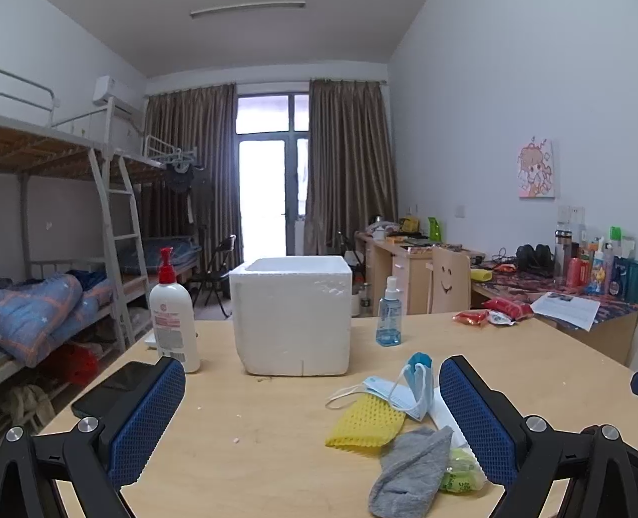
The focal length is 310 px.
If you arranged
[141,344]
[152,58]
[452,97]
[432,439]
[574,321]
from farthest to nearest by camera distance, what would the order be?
[152,58]
[452,97]
[574,321]
[141,344]
[432,439]

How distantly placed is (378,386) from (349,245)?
10.045ft

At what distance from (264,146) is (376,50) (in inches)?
78.24

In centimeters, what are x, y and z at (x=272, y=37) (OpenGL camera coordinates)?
(-53.8, 264.7, -295.9)

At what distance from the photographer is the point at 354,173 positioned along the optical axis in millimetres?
3754

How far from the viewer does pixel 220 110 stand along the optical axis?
3571 millimetres

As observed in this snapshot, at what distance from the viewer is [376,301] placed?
9.116 ft

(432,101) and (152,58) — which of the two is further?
(152,58)

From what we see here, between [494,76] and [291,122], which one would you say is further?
[291,122]

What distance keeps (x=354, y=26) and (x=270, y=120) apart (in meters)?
1.688

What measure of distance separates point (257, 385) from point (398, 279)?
5.721 feet

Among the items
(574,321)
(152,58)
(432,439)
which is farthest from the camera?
(152,58)

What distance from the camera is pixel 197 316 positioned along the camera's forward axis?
282.1 cm

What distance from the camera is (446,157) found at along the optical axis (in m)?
2.327

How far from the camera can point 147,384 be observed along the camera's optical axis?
0.079 m

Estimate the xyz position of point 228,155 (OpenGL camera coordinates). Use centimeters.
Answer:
(-115.3, 133.1, -367.2)

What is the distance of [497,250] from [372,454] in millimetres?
1787

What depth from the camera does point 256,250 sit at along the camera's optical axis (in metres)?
4.038

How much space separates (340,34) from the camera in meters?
2.932

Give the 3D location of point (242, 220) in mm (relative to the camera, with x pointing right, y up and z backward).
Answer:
(-993, 502, -3897)

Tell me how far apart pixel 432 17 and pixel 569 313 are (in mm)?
2815

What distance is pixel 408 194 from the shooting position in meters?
3.342
